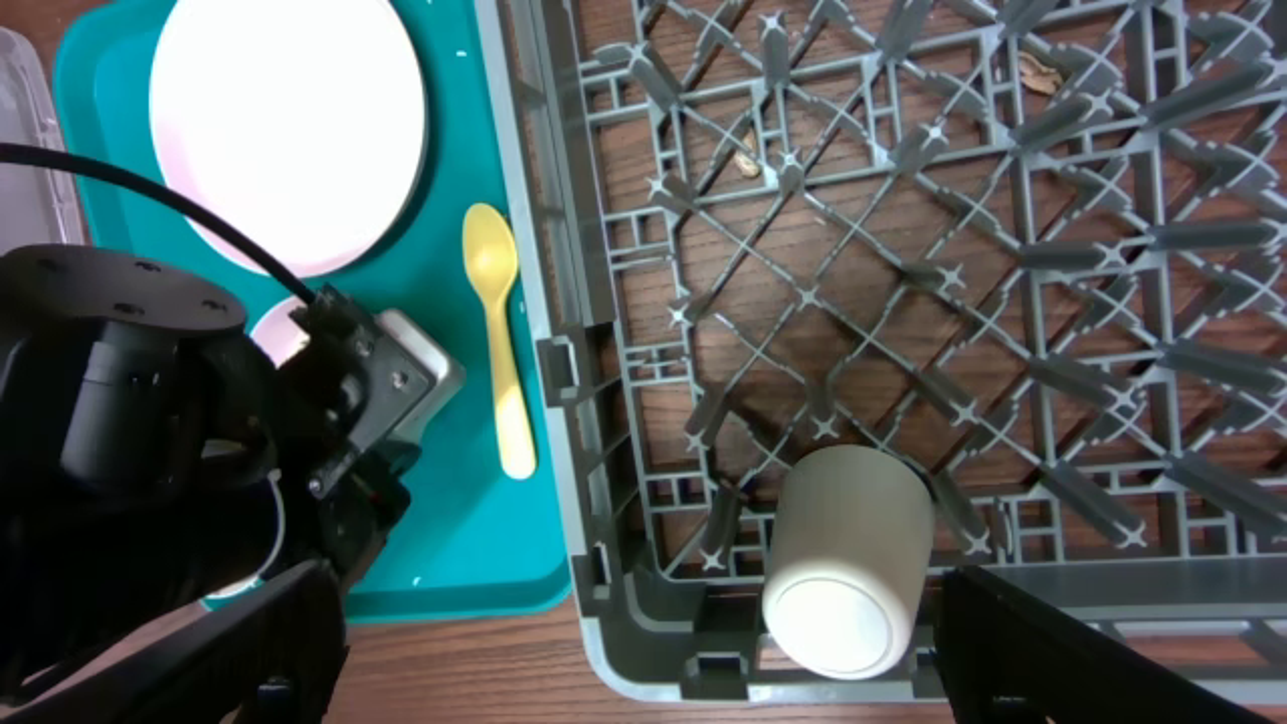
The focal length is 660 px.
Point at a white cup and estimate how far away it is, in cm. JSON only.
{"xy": [855, 505], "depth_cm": 27.5}
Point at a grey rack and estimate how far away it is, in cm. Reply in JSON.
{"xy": [1151, 419], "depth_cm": 30.3}
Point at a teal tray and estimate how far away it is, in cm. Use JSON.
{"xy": [471, 562], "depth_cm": 41.3}
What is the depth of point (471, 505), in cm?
40.7
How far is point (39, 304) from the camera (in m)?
0.158
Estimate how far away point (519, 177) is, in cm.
26.5
